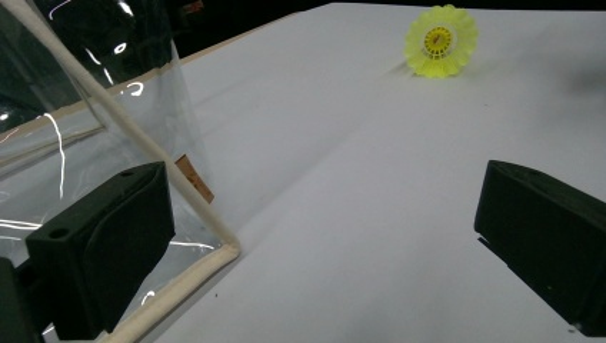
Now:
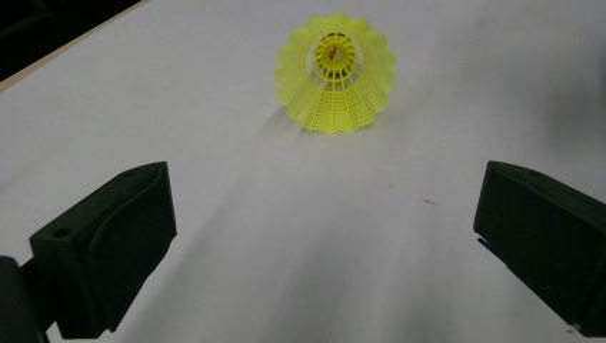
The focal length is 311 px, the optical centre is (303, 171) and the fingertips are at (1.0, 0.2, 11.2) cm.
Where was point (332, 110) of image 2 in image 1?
[432, 67]
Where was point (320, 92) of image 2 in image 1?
[425, 59]
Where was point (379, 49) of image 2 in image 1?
[468, 28]
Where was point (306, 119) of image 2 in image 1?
[416, 68]
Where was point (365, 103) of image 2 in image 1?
[454, 64]
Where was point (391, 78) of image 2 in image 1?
[473, 45]
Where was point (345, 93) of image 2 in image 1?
[441, 61]
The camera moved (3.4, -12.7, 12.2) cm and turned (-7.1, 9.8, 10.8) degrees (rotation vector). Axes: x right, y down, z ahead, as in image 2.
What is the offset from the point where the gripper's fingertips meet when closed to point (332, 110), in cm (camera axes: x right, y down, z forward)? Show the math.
Match in image 1: (432, 67)
Lens distortion: small
With the camera's turn undone = (432, 67) rotated by (7.1, -9.8, -10.8) degrees = (354, 11)
Shift in y = 11 - 110 = -99 px
Pixels from centre = 11 - 171 = -160 px
Depth = (focal length * move down - pixels from centre * move ahead) / shift = (311 * (-12.7) - (-160) * 12.2) / (-99) = (-3949.7 - (-1952)) / (-99) = -1997.7 / (-99) = 20.2 cm
Right of the camera = (x - centre x) * depth / focal length = (332 - 303) * 20.2 / 311 = 1.9 cm
Down from the camera = (y - centre y) * depth / focal length = (110 - 171) * 20.2 / 311 = -4.0 cm
Offset = (right, down, depth) - fingertips = (1.9, -4.0, 20.2) - (1.0, 0.2, 11.2) = (0.9, -4.2, 9.0) cm
Would the fingertips close on that exact spot? no
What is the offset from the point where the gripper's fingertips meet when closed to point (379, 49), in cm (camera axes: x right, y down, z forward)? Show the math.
Match in image 1: (468, 28)
Lens distortion: small
With the camera's turn undone = (468, 28) rotated by (7.1, -9.8, -10.8) degrees = (382, -34)
Shift in y = -34 - 49 = -83 px
Pixels from centre = -34 - 171 = -205 px
Depth = (focal length * move down - pixels from centre * move ahead) / shift = (311 * (-12.7) - (-205) * 12.2) / (-83) = (-3949.7 - (-2501)) / (-83) = -1448.7 / (-83) = 17.5 cm
Right of the camera = (x - centre x) * depth / focal length = (379 - 303) * 17.5 / 311 = 4.3 cm
Down from the camera = (y - centre y) * depth / focal length = (49 - 171) * 17.5 / 311 = -6.9 cm
Offset = (right, down, depth) - fingertips = (4.3, -6.9, 17.5) - (1.0, 0.2, 11.2) = (3.3, -7.1, 6.3) cm
Would the fingertips close on that exact spot? no
